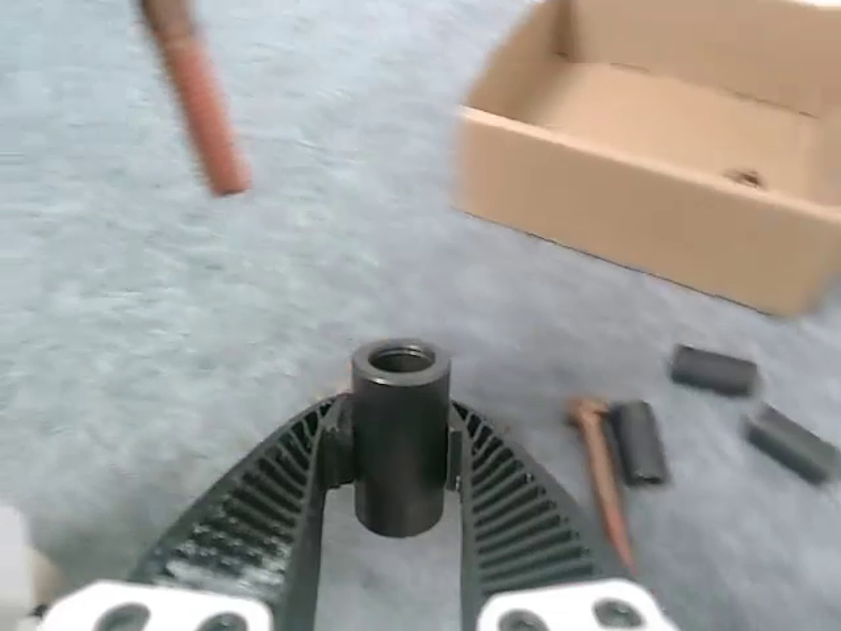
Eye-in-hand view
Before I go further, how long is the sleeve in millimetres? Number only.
42

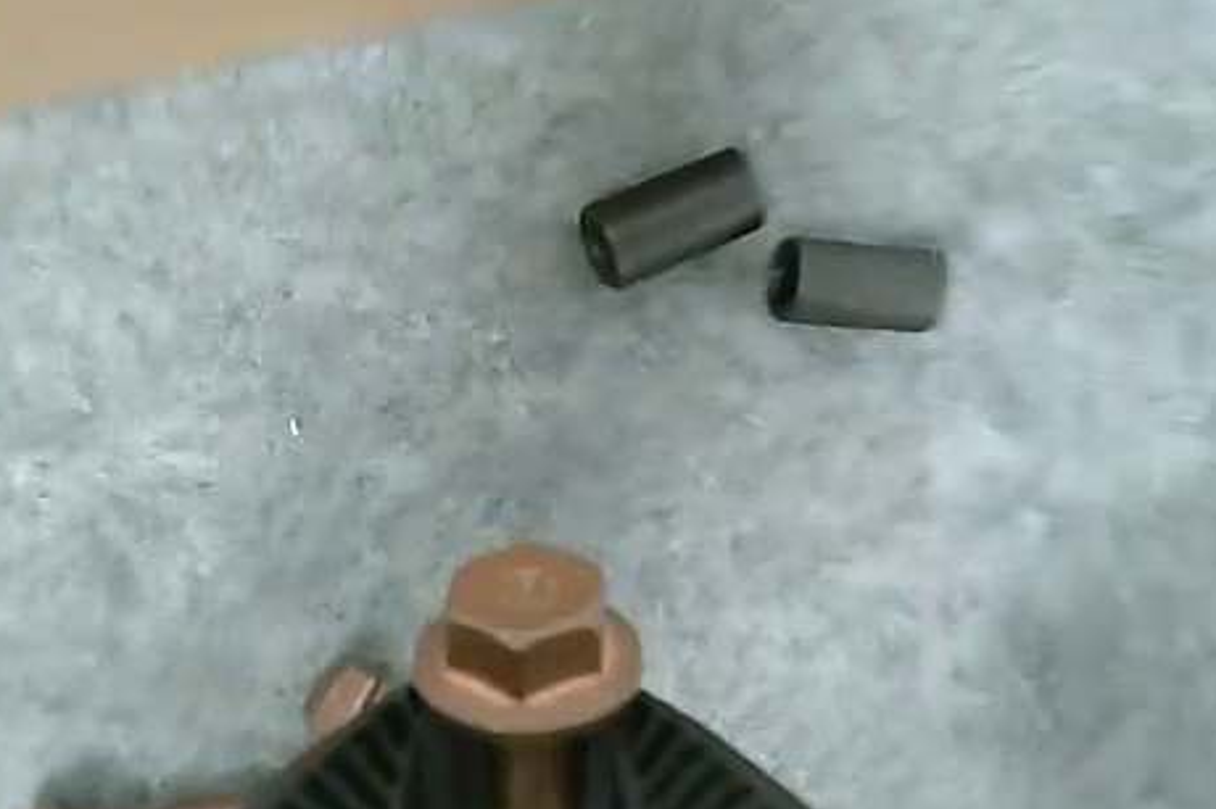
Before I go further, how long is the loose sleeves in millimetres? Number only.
38

